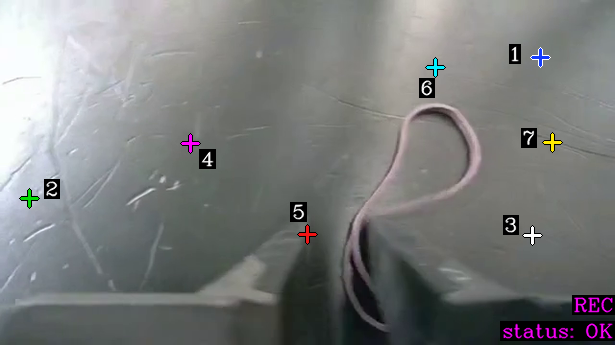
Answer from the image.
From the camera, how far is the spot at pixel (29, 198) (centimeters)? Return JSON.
{"result_cm": 9.2}
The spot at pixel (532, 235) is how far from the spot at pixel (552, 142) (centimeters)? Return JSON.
{"result_cm": 3.4}
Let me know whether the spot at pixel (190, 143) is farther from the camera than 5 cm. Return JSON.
{"result": true}
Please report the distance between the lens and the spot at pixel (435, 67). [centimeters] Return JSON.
{"result_cm": 11.2}
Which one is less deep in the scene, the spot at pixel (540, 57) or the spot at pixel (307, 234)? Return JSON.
{"result": "spot at pixel (307, 234)"}
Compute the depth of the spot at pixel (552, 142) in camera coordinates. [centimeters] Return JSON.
{"result_cm": 10.4}
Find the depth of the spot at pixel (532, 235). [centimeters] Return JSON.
{"result_cm": 9.5}
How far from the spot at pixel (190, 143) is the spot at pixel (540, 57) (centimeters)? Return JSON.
{"result_cm": 12.9}
